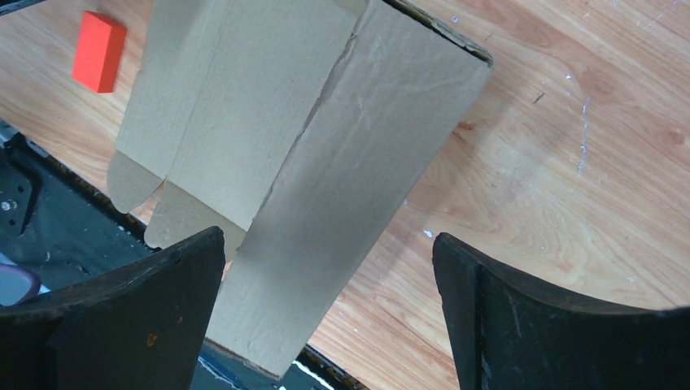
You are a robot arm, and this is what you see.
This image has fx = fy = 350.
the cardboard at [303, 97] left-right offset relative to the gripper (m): 0.02 to the left
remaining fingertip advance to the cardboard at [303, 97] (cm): 11
